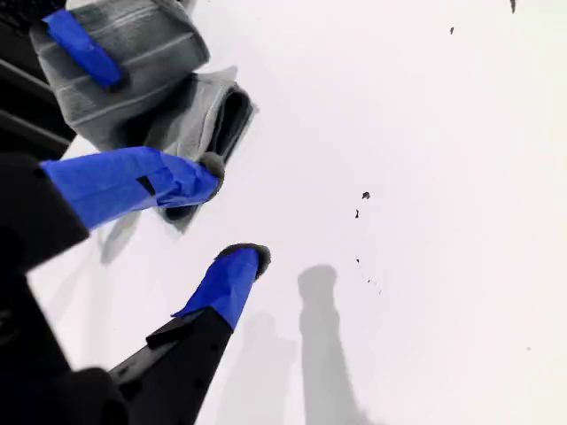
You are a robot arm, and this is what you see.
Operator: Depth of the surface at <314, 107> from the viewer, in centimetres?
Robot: Roughly 23.3 centimetres
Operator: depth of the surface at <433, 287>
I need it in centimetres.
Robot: Roughly 14.0 centimetres
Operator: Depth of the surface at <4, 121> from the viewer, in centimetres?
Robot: Roughly 237.5 centimetres
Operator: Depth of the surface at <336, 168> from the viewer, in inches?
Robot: Roughly 7.8 inches
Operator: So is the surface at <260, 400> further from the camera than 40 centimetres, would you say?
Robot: No
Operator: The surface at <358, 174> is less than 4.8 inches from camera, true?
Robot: No
